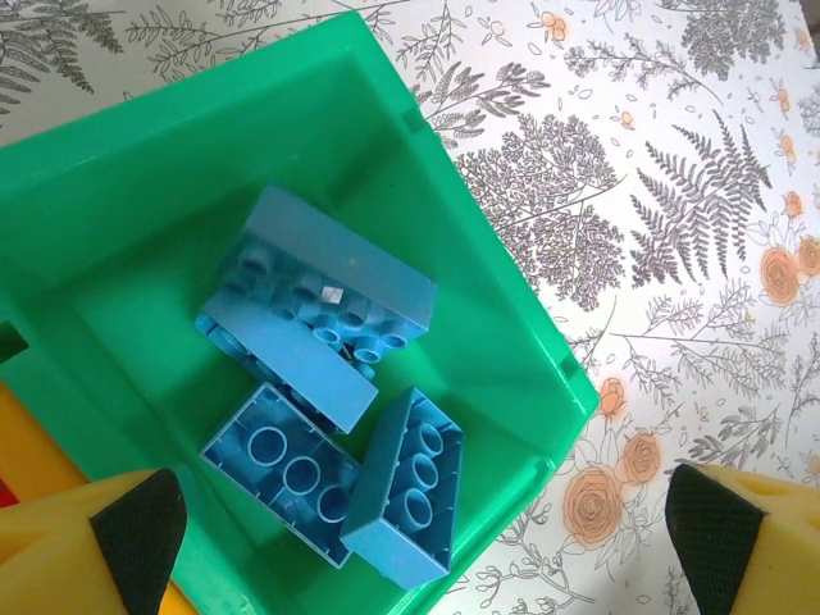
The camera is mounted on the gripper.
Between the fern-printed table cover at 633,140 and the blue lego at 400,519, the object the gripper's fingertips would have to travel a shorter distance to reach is the blue lego.
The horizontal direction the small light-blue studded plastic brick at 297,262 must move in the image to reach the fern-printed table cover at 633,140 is right.
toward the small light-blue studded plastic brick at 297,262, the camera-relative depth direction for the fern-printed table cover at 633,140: closer
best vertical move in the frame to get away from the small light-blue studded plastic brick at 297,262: down
